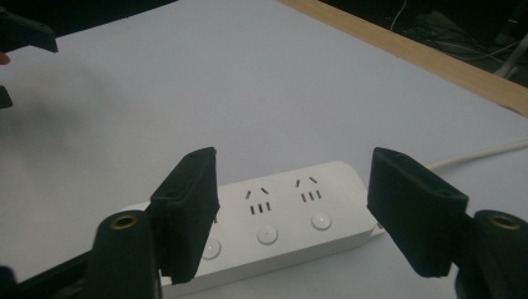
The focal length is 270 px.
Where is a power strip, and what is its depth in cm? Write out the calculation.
Location: (294, 217)
Opposite edges: (250, 180), (275, 270)
Size in the image = sqrt((275 - 250)^2 + (270 - 180)^2) = 93 px
Actual size ≈ 7.2 cm
Distance from the camera = focal length * actual size / size in the image = 270 * 7.2 / 93 = 20.9 cm
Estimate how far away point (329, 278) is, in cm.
20.7
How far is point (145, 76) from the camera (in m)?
0.37
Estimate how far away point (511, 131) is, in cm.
30.1
